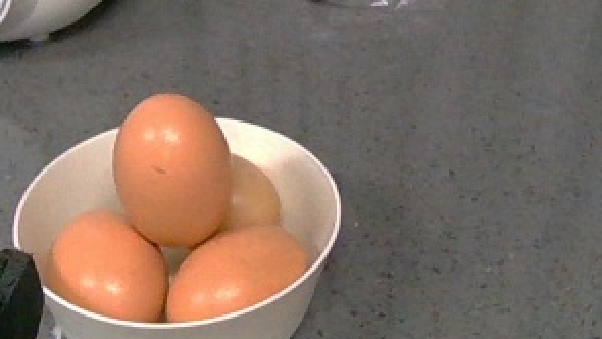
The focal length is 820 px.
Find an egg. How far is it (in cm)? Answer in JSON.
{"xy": [172, 166], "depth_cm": 28.0}
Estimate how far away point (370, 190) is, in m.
0.391
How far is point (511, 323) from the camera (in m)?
0.318
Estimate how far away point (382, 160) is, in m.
0.413
